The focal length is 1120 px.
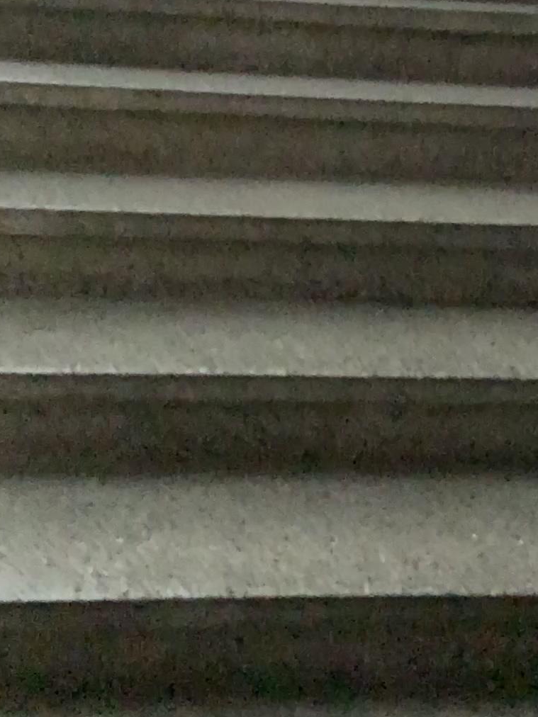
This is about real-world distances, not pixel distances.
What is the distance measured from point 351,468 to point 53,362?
0.46m

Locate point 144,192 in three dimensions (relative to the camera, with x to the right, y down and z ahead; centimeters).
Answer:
(-21, -28, 189)

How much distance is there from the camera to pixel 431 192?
81.7 inches

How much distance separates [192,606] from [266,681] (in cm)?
14

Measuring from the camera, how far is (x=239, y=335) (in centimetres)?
172

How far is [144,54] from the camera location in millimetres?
2275

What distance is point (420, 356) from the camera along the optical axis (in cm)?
168

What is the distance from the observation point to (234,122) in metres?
2.13

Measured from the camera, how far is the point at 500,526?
1.53 m

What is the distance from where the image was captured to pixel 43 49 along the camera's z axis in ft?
7.44

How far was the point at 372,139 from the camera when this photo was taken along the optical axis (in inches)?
83.5

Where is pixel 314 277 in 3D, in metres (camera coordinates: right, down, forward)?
(0.08, -0.14, 1.89)

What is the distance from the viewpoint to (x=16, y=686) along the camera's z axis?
1441 mm

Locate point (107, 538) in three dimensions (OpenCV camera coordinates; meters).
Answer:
(-0.20, 0.22, 1.48)
